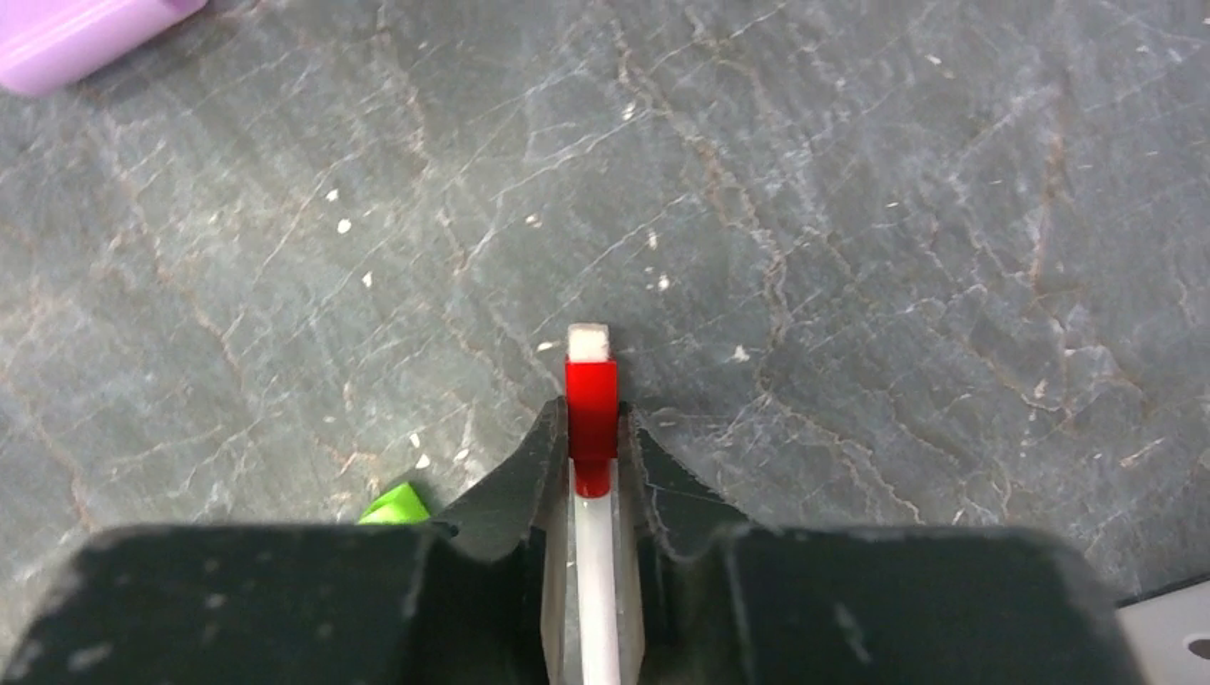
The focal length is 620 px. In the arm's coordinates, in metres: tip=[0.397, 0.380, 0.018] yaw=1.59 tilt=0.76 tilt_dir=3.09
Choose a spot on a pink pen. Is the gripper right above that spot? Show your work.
Pink pen: pixel (64, 36)
Spot straight below the gripper: (594, 408)
Error right in the picture ~ -0.106 m
Error up in the picture ~ 0.082 m
Picture right, in the arm's axes = (cos(yaw), sin(yaw)) = (cos(1.59), sin(1.59)) = (-0.019, 1.000)
Picture up, in the arm's axes = (-sin(yaw), cos(yaw)) = (-1.000, -0.019)
Move = error right * picture right + error up * picture up = -0.106 * (-0.019, 1.000) + 0.082 * (-1.000, -0.019) = (-0.080, -0.108) m
Goal = tip + move = (0.397, 0.380) + (-0.080, -0.108) = (0.317, 0.272) m
Length of the move = sqrt((-0.080)**2 + (-0.108)**2) = 0.134 m
Lined up (within 0.02 m)? 0.134 >= 0.02, so no
